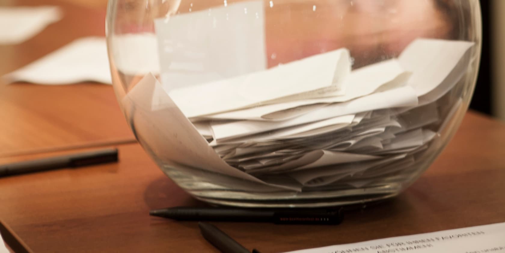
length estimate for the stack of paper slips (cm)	21.9
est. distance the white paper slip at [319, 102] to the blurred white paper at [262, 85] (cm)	6.9
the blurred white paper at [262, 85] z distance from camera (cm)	61.8
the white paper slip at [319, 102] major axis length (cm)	14.5
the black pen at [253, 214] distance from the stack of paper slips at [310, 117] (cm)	8.2
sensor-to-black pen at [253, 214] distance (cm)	58.1
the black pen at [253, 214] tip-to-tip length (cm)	13.5
